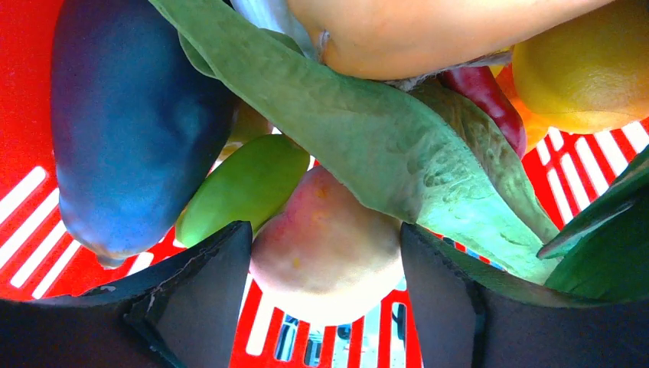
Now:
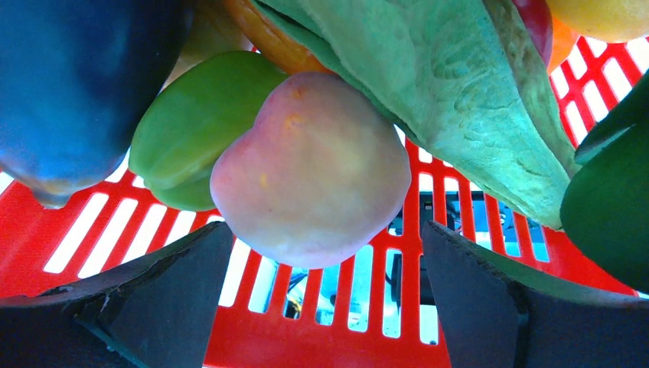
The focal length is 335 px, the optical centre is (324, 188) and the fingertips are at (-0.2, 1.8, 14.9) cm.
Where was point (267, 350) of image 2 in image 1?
out of view
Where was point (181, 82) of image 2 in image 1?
[223, 168]
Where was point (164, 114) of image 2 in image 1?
[208, 196]
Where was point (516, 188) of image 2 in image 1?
[502, 254]
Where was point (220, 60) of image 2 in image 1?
[253, 145]
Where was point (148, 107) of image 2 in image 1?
[195, 193]
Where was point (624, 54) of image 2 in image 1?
[592, 141]
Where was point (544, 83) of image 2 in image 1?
[519, 171]
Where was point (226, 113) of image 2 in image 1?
[256, 191]
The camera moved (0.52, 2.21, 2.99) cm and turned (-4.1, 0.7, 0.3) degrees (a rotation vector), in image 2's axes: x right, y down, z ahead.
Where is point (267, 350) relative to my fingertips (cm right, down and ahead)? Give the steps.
Same point in image 1: out of view, so can't triangulate
Estimated depth ~ 15.1 cm
Right of the camera = (x - centre x) * depth / focal length = (267 - 324) * 15.1 / 335 = -2.6 cm
Down from the camera = (y - centre y) * depth / focal length = (350 - 188) * 15.1 / 335 = 7.3 cm
Offset = (right, down, depth) - fingertips = (-2.6, 7.3, 15.1) - (-0.2, 1.8, 14.9) = (-2.4, 5.5, 0.2) cm
Would the fingertips close on that exact spot? no
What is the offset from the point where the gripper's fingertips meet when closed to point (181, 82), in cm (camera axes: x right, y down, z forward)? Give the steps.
Same point in image 1: (223, 168)
Lens distortion: small
With the camera's turn undone = (223, 168) rotated by (4.1, -0.7, -0.3) degrees = (218, 144)
Shift in y = 144 - 82 = 62 px
Pixels from centre = 144 - 188 = -44 px
Depth = (focal length * move down - pixels from centre * move ahead) / shift = (335 * 2.21 - (-44) * 2.99) / 62 = (740.35 - (-131.56)) / 62 = 871.91 / 62 = 14.1 cm
Right of the camera = (x - centre x) * depth / focal length = (181 - 324) * 14.1 / 335 = -6.0 cm
Down from the camera = (y - centre y) * depth / focal length = (82 - 188) * 14.1 / 335 = -4.5 cm
Offset = (right, down, depth) - fingertips = (-6.0, -4.5, 14.1) - (-0.2, 1.8, 14.9) = (-5.8, -6.3, -0.8) cm
Would the fingertips close on that exact spot? no
